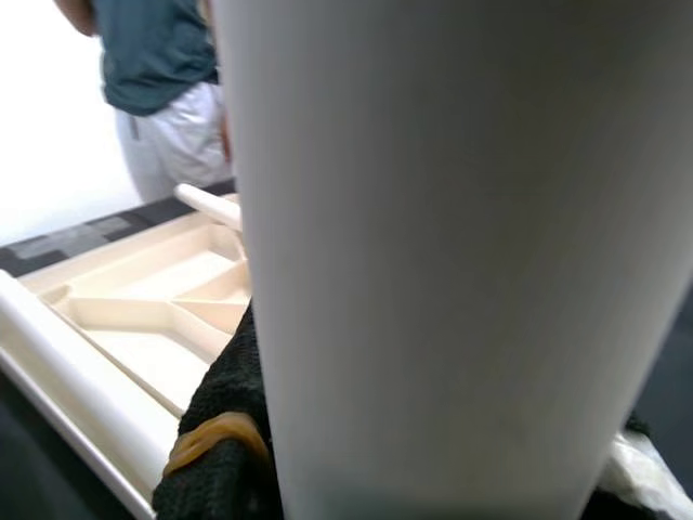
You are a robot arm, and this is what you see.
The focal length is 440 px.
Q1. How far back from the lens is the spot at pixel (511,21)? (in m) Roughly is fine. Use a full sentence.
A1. Seen from the camera, the spot at pixel (511,21) lies at a depth of 0.03 m.

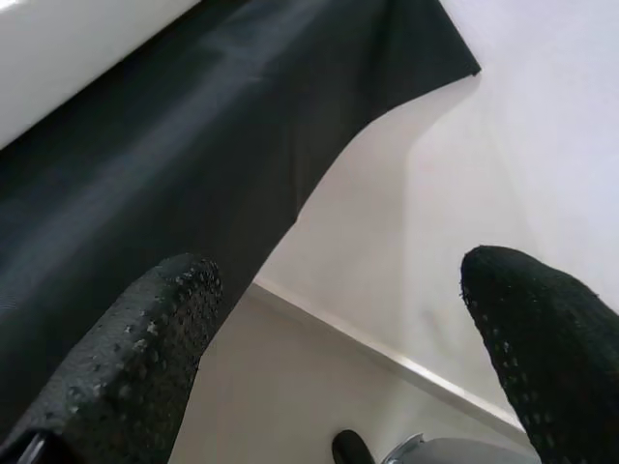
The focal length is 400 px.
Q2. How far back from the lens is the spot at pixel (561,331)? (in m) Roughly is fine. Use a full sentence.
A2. Seen from the camera, the spot at pixel (561,331) lies at a depth of 0.06 m.

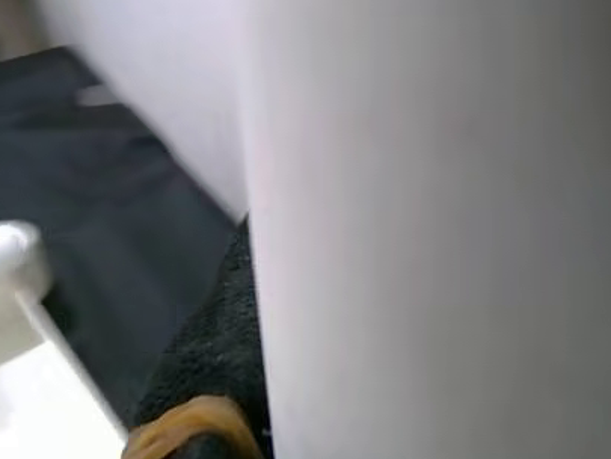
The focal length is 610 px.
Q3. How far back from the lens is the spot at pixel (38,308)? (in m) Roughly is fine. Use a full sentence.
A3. Seen from the camera, the spot at pixel (38,308) lies at a depth of 0.34 m.

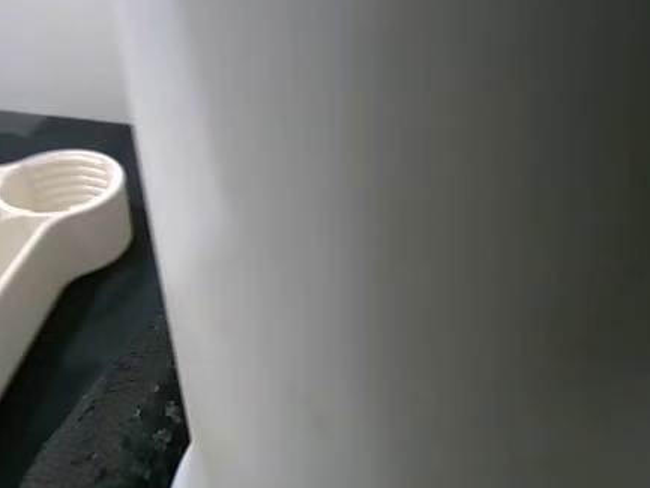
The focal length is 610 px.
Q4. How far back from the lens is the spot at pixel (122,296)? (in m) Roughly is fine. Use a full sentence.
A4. Seen from the camera, the spot at pixel (122,296) lies at a depth of 0.29 m.

